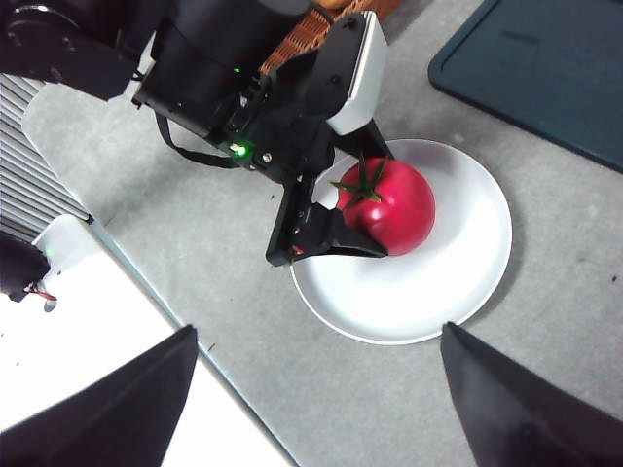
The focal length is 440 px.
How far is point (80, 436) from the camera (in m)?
0.072
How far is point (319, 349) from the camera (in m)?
0.368
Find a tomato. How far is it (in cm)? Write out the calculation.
Location: (385, 201)
Opposite edges: (347, 172), (430, 232)
Size in the image = √((430 - 347)² + (232 - 172)²) = 102 px
True size ≈ 7.7 cm
Distance = focal length · true size / size in the image = 440 · 7.7 / 102 = 33.2 cm
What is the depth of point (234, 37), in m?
0.214
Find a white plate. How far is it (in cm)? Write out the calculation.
Location: (387, 301)
Opposite edges: (347, 336), (481, 166)
Size in the image = √((481 - 347)² + (336 - 166)²) = 216 px
True size ≈ 17.7 cm
Distance = focal length · true size / size in the image = 440 · 17.7 / 216 = 36.1 cm
